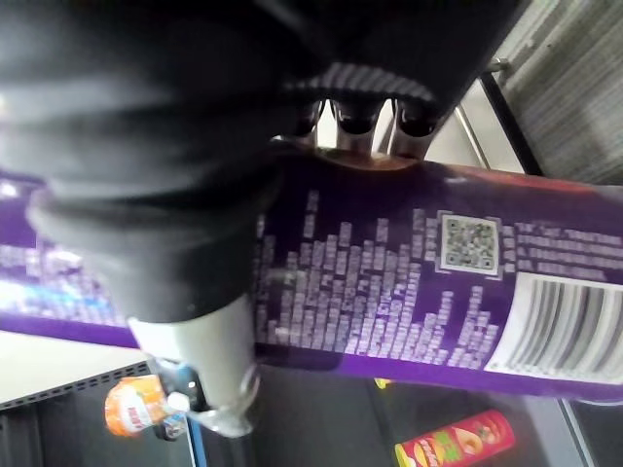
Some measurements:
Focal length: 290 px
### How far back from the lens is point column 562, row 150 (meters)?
0.729

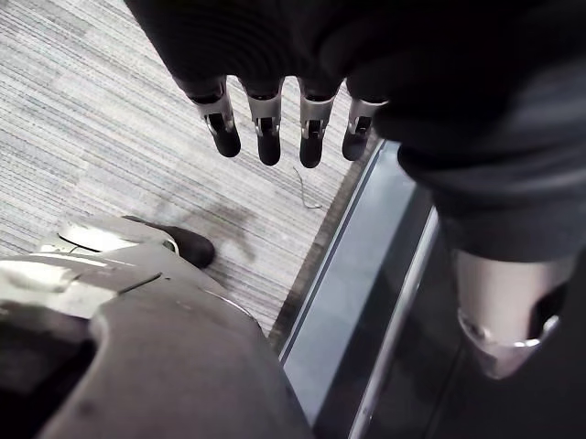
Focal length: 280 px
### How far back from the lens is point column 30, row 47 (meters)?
0.486

